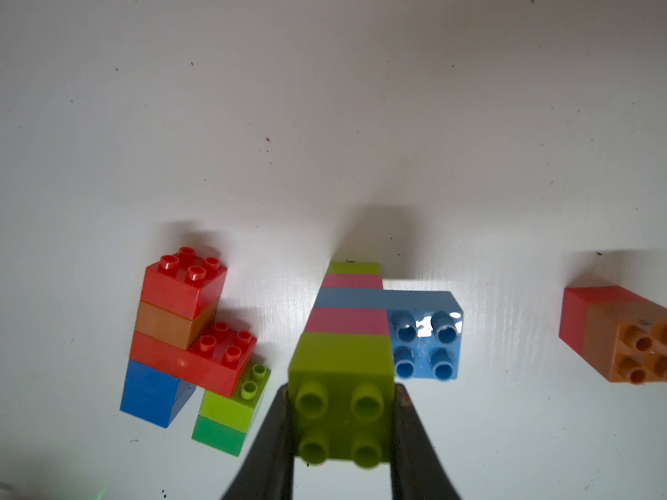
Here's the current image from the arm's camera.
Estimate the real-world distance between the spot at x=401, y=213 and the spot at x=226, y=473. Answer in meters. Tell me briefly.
Best guess: 0.219 m.
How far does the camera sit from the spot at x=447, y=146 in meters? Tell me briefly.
0.149 m, roughly.
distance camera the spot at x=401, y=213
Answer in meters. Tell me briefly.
Somewhere near 0.159 m.
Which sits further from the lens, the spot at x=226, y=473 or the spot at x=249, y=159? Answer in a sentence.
The spot at x=226, y=473 sits farther back.
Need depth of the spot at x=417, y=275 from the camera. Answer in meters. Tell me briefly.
Looks like 0.167 m.
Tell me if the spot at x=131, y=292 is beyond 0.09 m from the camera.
yes
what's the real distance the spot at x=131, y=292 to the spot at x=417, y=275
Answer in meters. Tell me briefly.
About 0.181 m apart.
